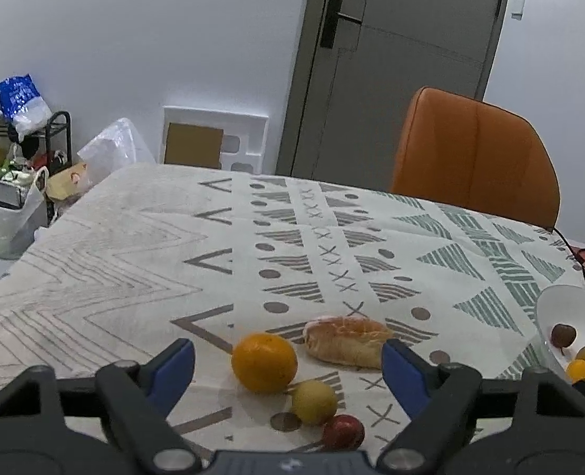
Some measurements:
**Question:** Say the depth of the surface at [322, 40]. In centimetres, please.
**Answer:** 148.3 centimetres

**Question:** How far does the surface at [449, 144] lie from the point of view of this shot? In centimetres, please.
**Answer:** 76.2 centimetres

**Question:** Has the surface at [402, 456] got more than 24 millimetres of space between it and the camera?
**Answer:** yes

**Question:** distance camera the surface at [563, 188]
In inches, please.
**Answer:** 42.9 inches

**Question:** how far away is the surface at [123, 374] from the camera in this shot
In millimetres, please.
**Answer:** 88 millimetres

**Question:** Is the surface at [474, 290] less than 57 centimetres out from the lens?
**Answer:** yes

